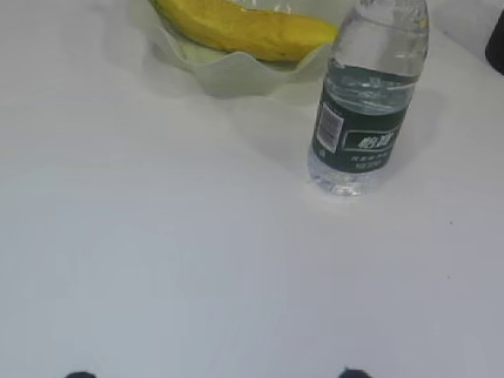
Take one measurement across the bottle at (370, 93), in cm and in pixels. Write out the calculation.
Actual span ≈ 5.9 cm
Edge pixels: (324, 78), (409, 106)
Apparent span = sqrt((409 - 324)^2 + (106 - 78)^2) = 89 px
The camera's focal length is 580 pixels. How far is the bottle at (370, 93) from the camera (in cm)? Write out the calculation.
Depth = focal length * actual span / apparent span = 580 * 5.9 / 89 = 38.4 cm
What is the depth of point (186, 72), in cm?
53.8
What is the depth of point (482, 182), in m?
0.46
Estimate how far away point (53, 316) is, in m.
0.39
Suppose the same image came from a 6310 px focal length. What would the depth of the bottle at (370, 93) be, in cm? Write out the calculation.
Depth = focal length * actual span / apparent span = 6310 * 5.9 / 89 = 418.3 cm
